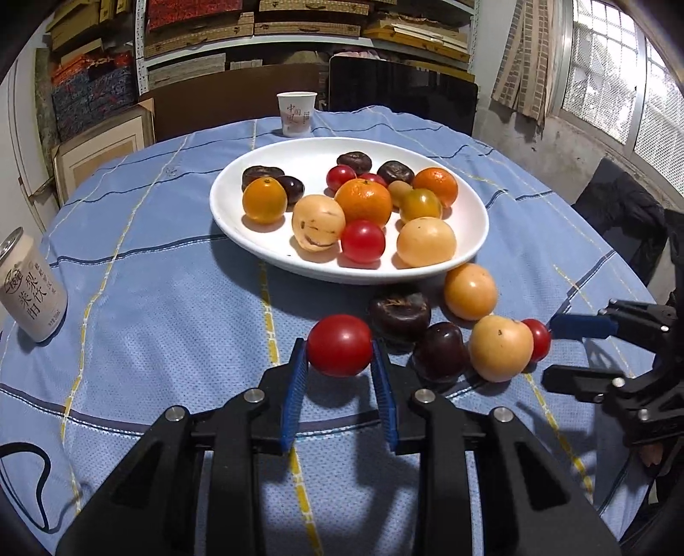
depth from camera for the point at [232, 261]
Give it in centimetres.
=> Roughly 19.3 centimetres.
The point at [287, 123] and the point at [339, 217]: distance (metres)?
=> I get 0.349 metres.
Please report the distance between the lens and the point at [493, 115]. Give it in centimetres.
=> It's about 122.4 centimetres away.
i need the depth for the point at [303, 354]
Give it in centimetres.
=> It's about 10.7 centimetres away.
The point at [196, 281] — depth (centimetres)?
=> Maybe 17.7 centimetres.
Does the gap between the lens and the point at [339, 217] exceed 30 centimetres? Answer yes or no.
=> No.
